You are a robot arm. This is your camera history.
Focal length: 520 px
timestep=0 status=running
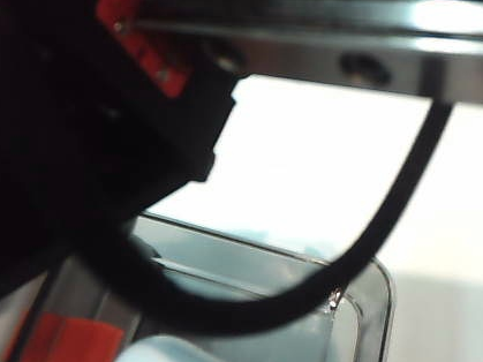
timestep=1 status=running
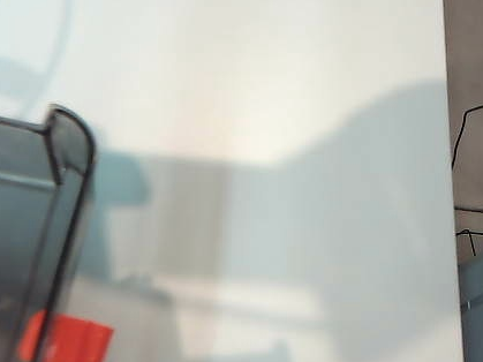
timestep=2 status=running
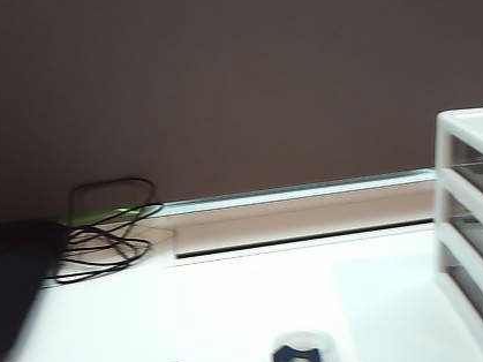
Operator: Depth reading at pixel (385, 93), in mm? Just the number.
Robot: 681
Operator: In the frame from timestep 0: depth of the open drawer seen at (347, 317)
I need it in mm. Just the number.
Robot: 265
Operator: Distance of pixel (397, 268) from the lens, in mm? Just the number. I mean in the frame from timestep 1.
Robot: 272
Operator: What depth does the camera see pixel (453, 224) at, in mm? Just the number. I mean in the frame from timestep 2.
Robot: 445
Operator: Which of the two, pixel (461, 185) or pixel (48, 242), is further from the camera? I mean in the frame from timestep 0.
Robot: pixel (461, 185)
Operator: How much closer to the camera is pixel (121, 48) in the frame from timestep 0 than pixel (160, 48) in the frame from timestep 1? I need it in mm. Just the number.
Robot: 217
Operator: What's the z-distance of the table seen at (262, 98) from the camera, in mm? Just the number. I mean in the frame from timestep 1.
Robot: 297
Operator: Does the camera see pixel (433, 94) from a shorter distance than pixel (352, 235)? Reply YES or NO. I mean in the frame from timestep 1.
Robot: NO
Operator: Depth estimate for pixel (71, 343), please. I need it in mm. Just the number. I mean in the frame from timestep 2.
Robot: 462
